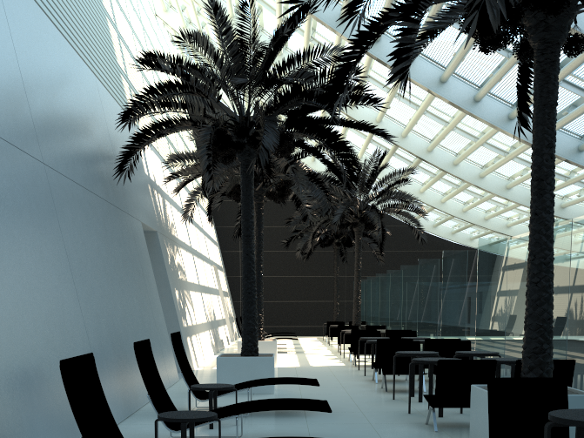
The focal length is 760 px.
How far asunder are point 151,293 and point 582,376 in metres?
8.14

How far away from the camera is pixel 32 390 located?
674 cm

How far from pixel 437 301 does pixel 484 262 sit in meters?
5.73

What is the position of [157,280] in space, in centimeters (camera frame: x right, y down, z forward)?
(-306, 138, 1741)

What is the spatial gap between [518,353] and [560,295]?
227cm

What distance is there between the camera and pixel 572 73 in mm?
17097

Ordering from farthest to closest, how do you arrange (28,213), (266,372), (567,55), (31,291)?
(266,372) → (567,55) → (28,213) → (31,291)

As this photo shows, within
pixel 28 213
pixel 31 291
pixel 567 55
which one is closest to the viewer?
pixel 31 291

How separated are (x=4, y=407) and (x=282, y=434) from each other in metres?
3.67

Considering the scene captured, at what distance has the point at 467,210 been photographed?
31.5 metres

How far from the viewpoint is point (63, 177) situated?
33.3ft

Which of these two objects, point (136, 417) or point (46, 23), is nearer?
point (136, 417)

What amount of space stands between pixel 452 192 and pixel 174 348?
21562 millimetres

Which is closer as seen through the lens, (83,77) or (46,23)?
(46,23)

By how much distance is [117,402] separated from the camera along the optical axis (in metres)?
9.71

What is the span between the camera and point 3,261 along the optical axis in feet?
23.0

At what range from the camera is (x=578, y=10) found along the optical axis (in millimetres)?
8224

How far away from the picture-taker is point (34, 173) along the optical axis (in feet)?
29.0

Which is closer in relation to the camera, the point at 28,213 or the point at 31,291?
the point at 31,291

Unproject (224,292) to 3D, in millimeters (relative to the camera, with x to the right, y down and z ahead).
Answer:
(-3027, 3242, 34466)

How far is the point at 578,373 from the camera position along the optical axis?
9.67 metres

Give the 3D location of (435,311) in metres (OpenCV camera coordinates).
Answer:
(3.52, 2.22, 18.65)

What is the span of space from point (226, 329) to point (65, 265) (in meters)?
21.7
